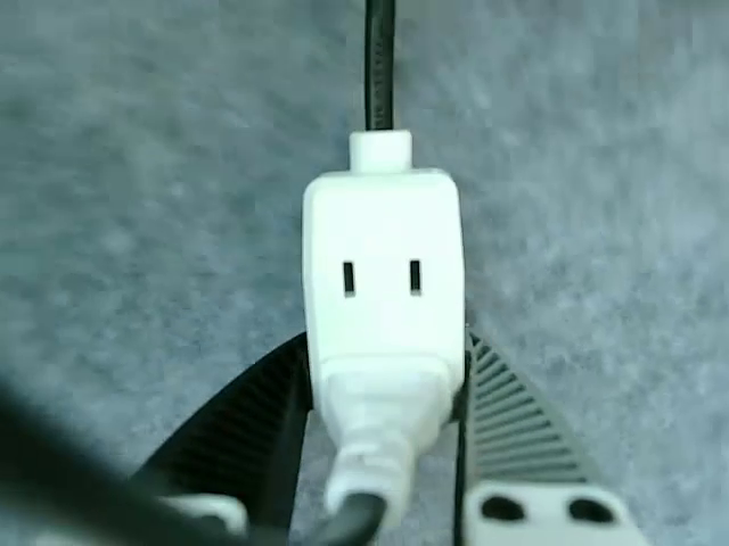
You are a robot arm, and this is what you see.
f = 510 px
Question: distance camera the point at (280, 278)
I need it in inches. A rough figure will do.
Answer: It's 5 inches away.

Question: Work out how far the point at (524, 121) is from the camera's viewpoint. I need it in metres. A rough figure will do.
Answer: It's roughly 0.11 metres from the lens.

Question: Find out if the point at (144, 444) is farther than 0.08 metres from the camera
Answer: Yes.

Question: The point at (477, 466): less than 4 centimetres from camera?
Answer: No.

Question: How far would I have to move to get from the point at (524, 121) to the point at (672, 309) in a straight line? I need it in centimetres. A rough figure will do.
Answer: Close to 6 centimetres.

